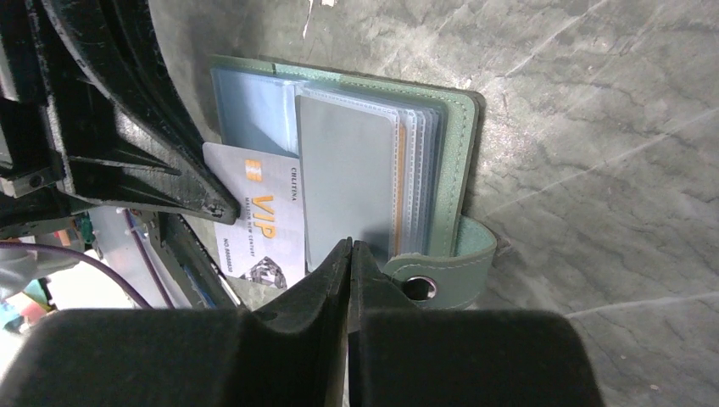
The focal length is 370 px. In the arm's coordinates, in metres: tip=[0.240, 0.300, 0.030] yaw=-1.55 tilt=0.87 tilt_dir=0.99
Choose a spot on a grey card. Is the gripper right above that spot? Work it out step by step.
Grey card: pixel (345, 133)
Going straight down, the gripper lands at: (383, 231)
Offset right in the image ≈ -0.006 m
Offset up in the image ≈ 0.045 m
Image right, in the arm's axes = (cos(yaw), sin(yaw)) = (cos(-1.55), sin(-1.55)) = (0.021, -1.000)
Image up, in the arm's axes = (-sin(yaw), cos(yaw)) = (1.000, 0.021)
Move = offset right × image right + offset up × image up = -0.006 × (0.021, -1.000) + 0.045 × (1.000, 0.021) = (0.045, 0.007) m
New position = tip + move = (0.240, 0.300) + (0.045, 0.007) = (0.285, 0.307) m
Distance to move = √(0.045² + 0.007²) = 0.046 m
Lined up (within 0.02 m)? 0.046 ≥ 0.02, so no
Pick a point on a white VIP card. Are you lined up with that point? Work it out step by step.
White VIP card: pixel (260, 243)
Going straight down, the gripper lands at: (383, 231)
Offset right in the image ≈ -0.070 m
Offset up in the image ≈ -0.026 m
Image right, in the arm's axes = (cos(yaw), sin(yaw)) = (cos(-1.55), sin(-1.55)) = (0.021, -1.000)
Image up, in the arm's axes = (-sin(yaw), cos(yaw)) = (1.000, 0.021)
Move = offset right × image right + offset up × image up = -0.070 × (0.021, -1.000) + (-0.026) × (1.000, 0.021) = (-0.027, 0.069) m
New position = tip + move = (0.240, 0.300) + (-0.027, 0.069) = (0.213, 0.369) m
Distance to move = √((-0.027)² + 0.069²) = 0.074 m
Lined up (within 0.02 m)? 0.074 ≥ 0.02, so no
